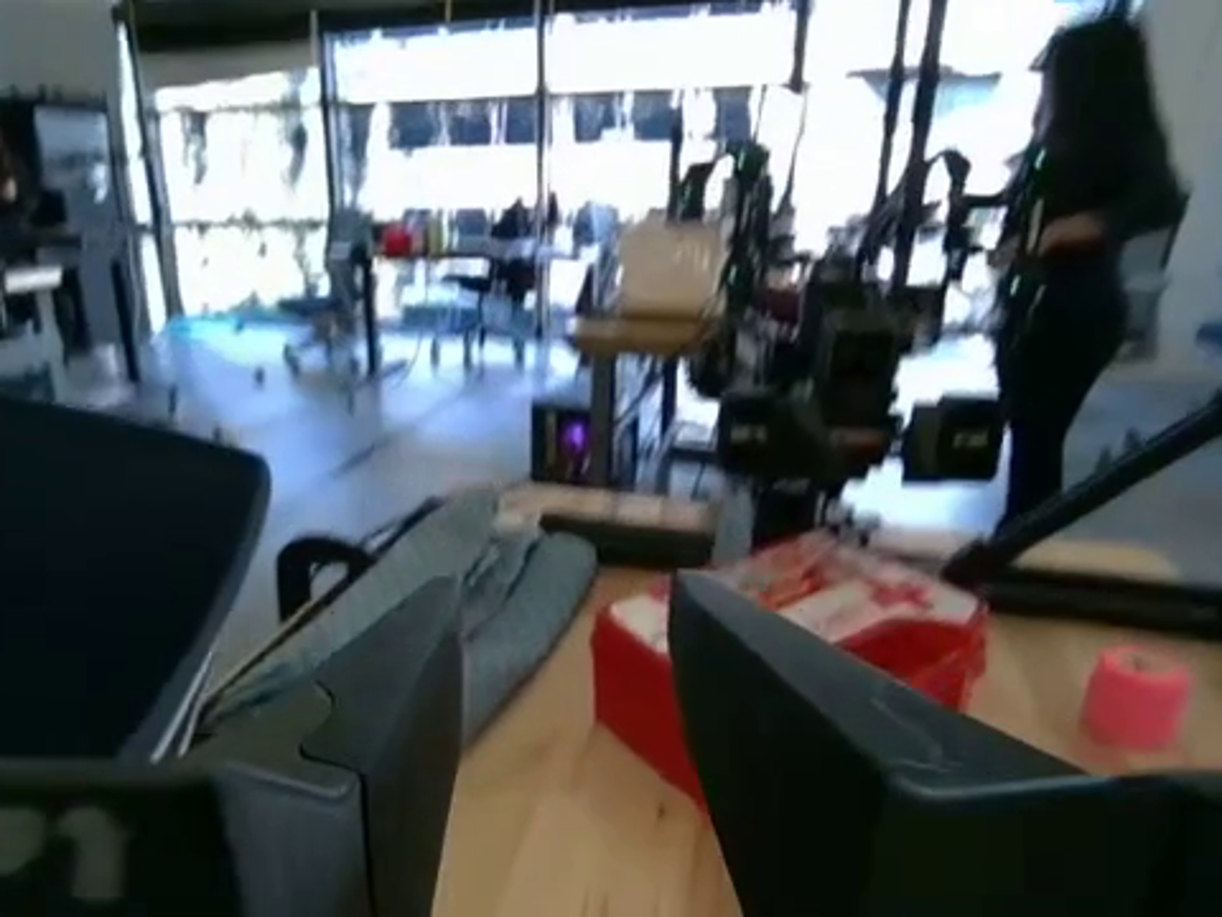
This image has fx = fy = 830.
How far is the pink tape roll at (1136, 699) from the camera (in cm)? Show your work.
Physical size ≈ 6.5 cm
Edge pixels: (1123, 747), (1148, 654)
Apparent size = √((1148 - 1123)² + (747 - 654)²) = 96 px
Depth = focal length × physical size / apparent size = 830 × 6.5 / 96 = 56.2 cm
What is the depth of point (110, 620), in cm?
39.6
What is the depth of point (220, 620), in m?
0.283
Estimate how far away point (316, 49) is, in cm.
480.2
